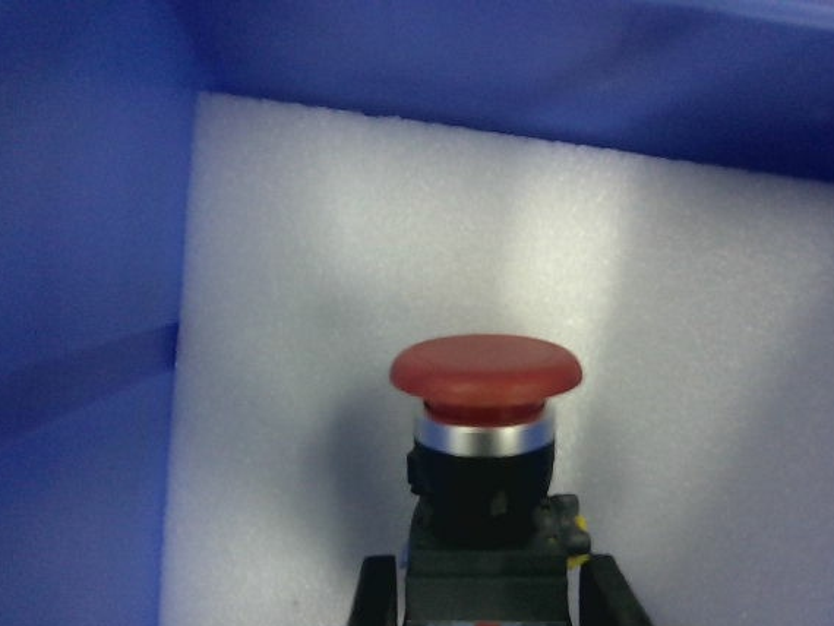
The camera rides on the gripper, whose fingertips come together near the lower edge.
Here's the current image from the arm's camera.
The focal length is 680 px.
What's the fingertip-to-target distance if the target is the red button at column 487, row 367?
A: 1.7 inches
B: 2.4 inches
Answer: B
